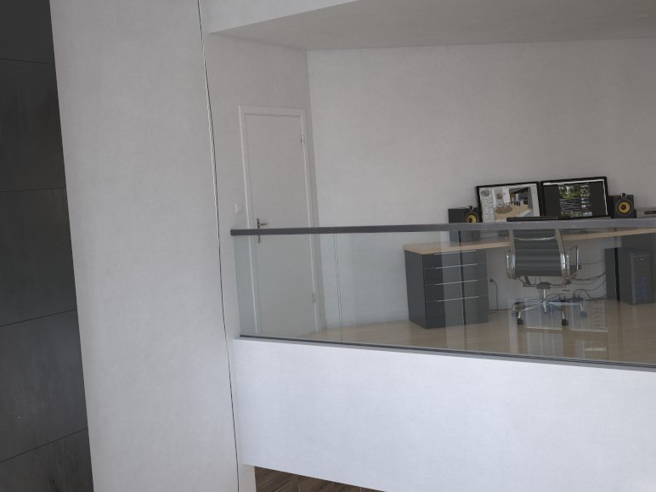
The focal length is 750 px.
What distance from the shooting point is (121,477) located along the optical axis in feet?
17.3

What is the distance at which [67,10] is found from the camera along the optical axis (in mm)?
4879

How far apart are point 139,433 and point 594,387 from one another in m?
3.10

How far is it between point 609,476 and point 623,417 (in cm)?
39

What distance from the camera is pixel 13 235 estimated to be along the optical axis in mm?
4193

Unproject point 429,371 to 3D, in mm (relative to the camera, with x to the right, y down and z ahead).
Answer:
(706, 873, 5280)

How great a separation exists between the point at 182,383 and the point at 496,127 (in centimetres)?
407

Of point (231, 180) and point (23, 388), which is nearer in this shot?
point (23, 388)

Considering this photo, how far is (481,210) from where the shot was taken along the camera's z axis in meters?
7.47

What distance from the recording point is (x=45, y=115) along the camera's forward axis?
4.37m

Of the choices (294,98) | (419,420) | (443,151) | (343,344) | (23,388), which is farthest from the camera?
(443,151)

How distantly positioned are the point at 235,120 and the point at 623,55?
428cm

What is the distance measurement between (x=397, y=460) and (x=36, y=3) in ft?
12.7

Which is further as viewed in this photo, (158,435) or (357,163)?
(357,163)

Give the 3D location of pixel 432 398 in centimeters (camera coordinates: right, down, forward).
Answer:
(73, 106, 529)

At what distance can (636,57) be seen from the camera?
7.90 m

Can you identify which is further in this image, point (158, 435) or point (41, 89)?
point (158, 435)

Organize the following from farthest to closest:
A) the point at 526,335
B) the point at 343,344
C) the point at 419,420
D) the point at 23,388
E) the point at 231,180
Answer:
the point at 231,180
the point at 343,344
the point at 419,420
the point at 526,335
the point at 23,388

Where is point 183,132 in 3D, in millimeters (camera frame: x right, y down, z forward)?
(-1111, -872, 5779)

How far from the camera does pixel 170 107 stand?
5.66 meters

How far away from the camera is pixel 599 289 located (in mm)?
4682

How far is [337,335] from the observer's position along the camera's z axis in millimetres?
5788

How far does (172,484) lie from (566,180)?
4800 mm
